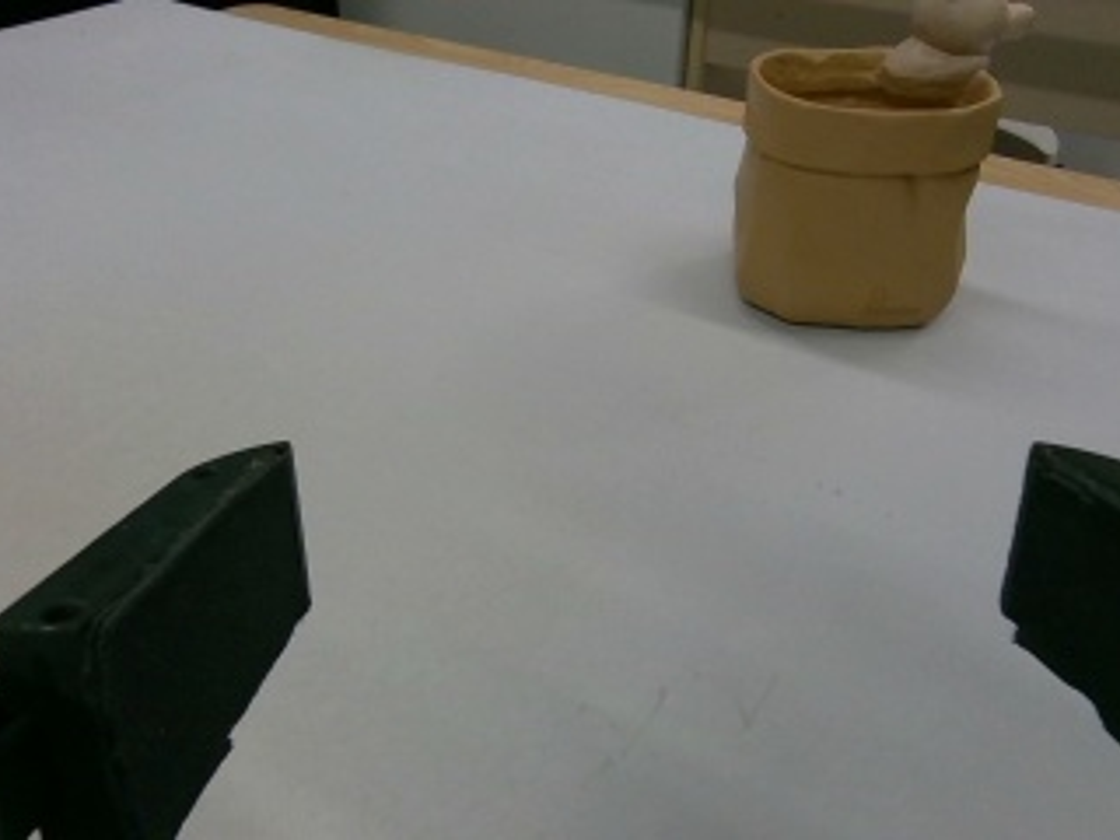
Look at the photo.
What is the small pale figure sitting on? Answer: It is sitting on the rim of the tan pot.
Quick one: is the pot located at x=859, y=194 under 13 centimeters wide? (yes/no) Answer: Yes
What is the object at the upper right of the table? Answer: It is a tan pot with a folded-looking rim and a small pale figure on its edge.
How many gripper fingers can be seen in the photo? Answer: Two gripper fingers can be seen.
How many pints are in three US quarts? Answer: Six pints
